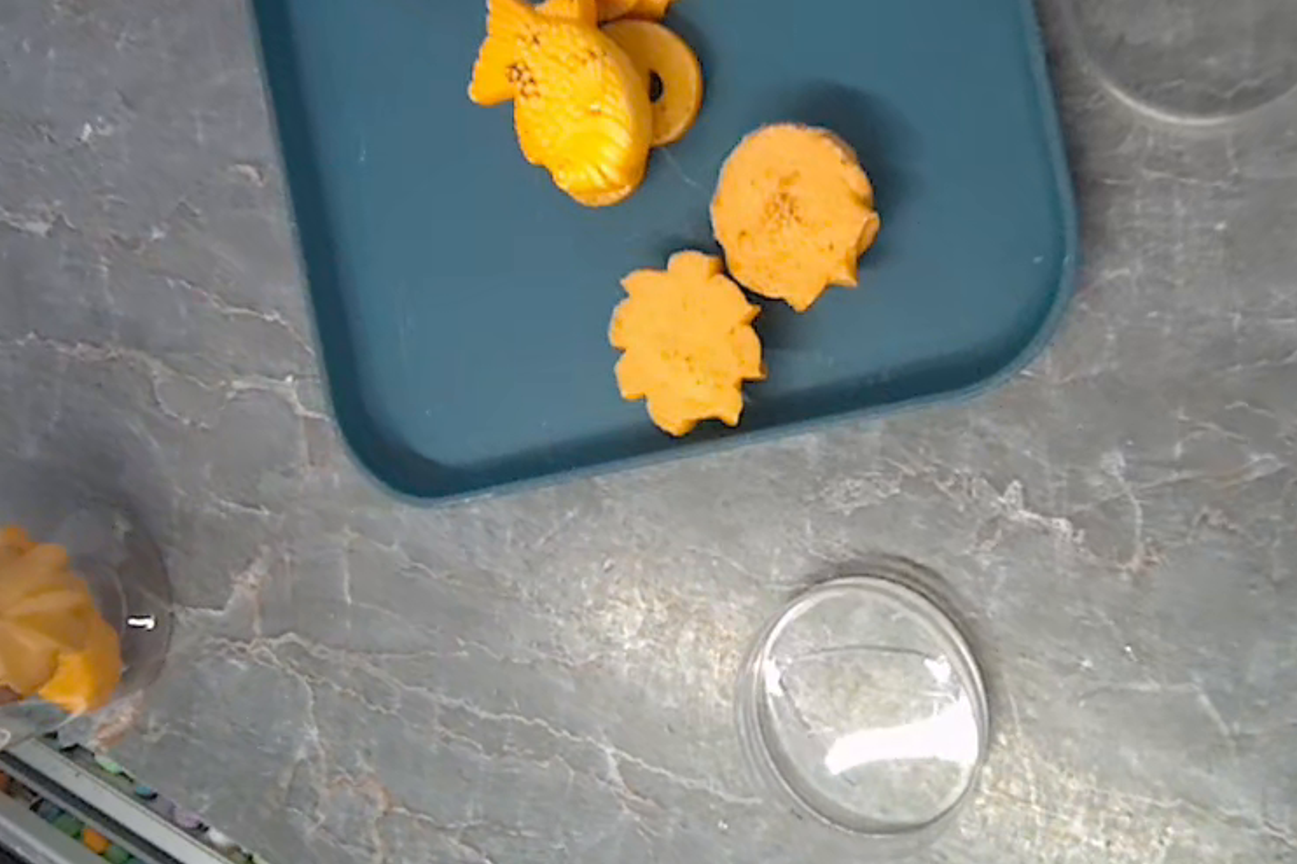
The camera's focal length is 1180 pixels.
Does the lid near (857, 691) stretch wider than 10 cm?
no
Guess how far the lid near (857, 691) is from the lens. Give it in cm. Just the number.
30.4
